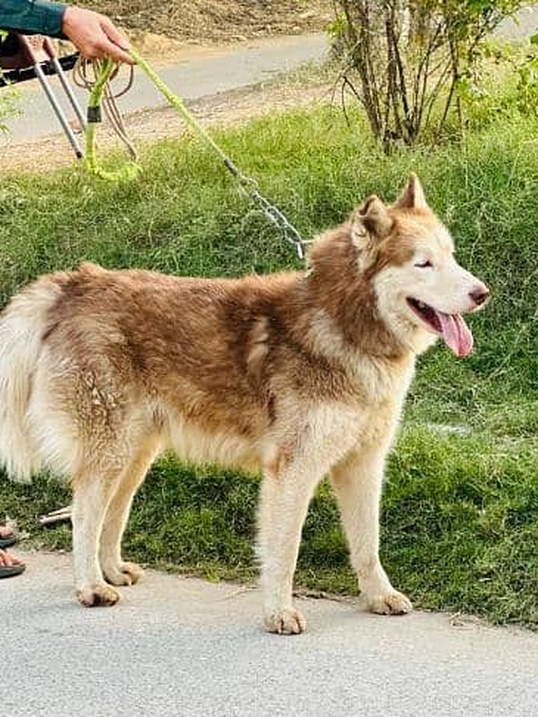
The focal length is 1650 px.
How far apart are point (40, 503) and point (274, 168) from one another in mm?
3202

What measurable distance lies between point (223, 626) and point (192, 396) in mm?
740

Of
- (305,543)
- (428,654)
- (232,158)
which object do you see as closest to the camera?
(428,654)

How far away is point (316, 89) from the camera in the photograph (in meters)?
12.1

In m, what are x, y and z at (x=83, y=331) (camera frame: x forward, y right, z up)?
(5.38, -0.60, 0.09)

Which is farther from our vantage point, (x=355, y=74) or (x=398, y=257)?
(x=355, y=74)

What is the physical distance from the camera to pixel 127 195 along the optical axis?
29.8ft

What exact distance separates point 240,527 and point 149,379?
90 centimetres

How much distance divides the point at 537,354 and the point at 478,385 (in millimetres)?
300

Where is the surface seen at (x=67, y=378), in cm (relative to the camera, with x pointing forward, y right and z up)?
(536, -65, -6)

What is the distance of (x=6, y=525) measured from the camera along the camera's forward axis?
6170 mm

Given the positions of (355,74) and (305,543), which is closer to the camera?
(305,543)

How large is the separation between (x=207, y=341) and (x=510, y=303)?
2.32m

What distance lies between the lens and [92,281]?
555 cm

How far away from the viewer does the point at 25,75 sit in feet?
36.6

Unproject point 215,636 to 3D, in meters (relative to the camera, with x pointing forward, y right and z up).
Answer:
(5.08, -0.16, -0.85)

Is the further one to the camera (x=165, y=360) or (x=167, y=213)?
(x=167, y=213)

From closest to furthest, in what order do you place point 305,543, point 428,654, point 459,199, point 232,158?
1. point 428,654
2. point 305,543
3. point 459,199
4. point 232,158

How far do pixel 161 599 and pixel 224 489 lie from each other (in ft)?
2.73

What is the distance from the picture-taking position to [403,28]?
8.78 metres

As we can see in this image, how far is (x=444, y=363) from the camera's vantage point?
7.08 meters

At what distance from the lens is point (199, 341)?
536cm

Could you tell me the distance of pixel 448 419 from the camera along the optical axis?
6657 millimetres
